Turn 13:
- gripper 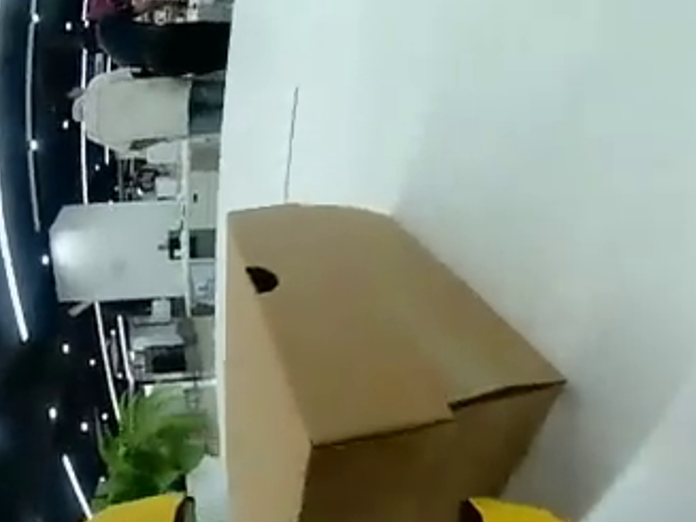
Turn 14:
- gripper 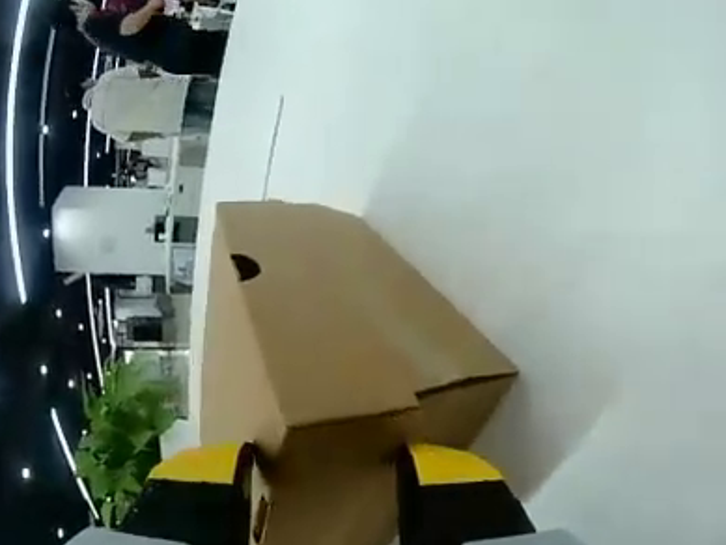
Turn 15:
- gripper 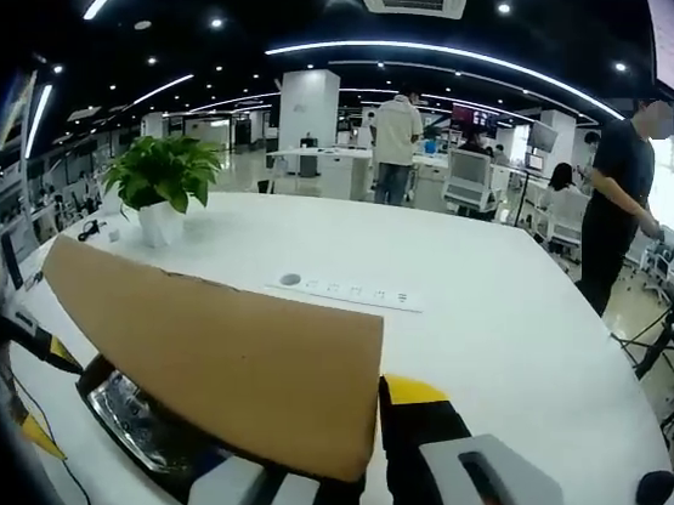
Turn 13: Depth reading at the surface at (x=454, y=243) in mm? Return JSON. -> {"answer_mm": 197}
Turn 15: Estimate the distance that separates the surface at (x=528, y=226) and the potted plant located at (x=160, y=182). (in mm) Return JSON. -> {"answer_mm": 3827}
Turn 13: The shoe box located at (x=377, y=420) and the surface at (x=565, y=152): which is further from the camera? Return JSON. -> {"answer": "surface at (x=565, y=152)"}
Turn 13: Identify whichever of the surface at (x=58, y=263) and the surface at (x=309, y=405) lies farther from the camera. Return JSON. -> {"answer": "surface at (x=58, y=263)"}
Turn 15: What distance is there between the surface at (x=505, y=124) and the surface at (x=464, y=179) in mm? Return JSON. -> {"answer_mm": 4833}
